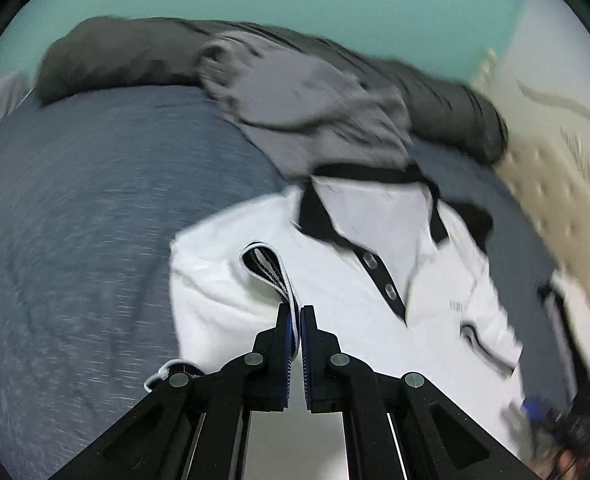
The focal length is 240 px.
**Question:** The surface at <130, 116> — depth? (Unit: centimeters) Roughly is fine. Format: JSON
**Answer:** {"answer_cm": 34}

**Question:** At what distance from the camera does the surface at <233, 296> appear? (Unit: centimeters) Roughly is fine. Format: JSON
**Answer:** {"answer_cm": 19}

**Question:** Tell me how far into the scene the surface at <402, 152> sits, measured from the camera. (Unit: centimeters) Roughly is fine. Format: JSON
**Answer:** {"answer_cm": 41}

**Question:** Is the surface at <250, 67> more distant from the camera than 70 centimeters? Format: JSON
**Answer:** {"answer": false}

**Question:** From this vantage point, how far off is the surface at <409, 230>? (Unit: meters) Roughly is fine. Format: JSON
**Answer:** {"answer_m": 0.31}

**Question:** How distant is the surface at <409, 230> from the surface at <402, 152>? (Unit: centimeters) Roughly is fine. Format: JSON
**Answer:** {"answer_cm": 18}

